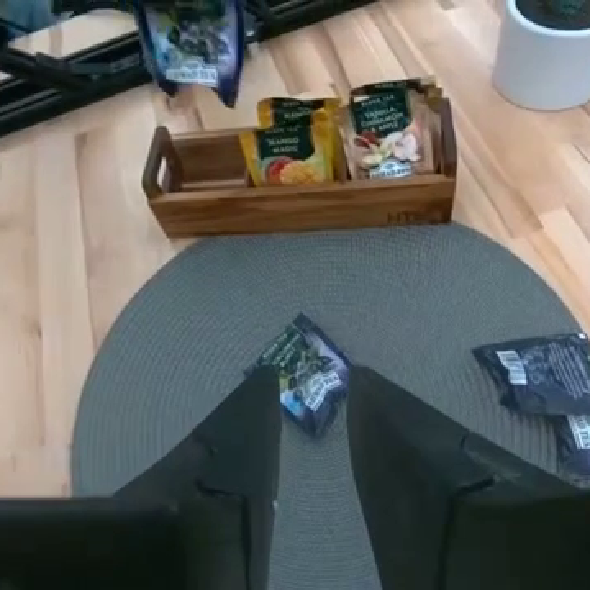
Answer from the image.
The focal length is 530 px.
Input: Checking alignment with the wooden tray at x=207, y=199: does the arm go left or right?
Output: Left
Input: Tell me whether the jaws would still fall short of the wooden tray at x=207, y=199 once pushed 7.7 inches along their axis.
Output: Yes
